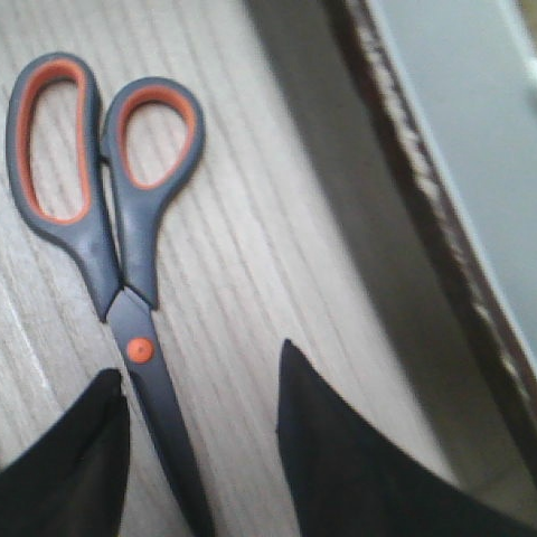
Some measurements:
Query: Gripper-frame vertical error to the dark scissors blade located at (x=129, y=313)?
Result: The up/down move of the end effector in its own frame that lines it up with the dark scissors blade located at (x=129, y=313) is 2.4 cm down.
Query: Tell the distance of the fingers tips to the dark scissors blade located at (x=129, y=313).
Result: The dark scissors blade located at (x=129, y=313) is 10.0 cm away.
